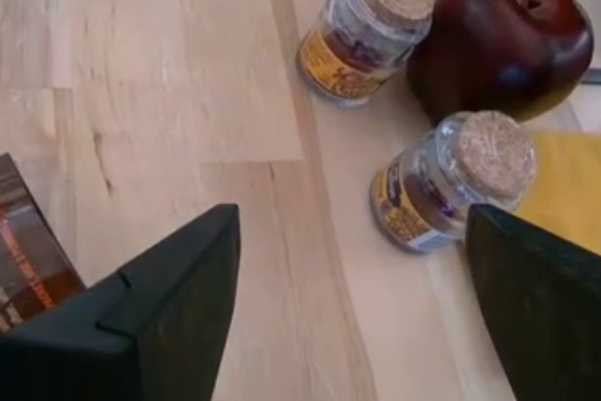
Suppose the picture is rotated 360 degrees. Which side of the gripper would the apple then be on, right or left? right
If the apple were shoved to the left across the picture, would it head toward the middle or the edge? the middle
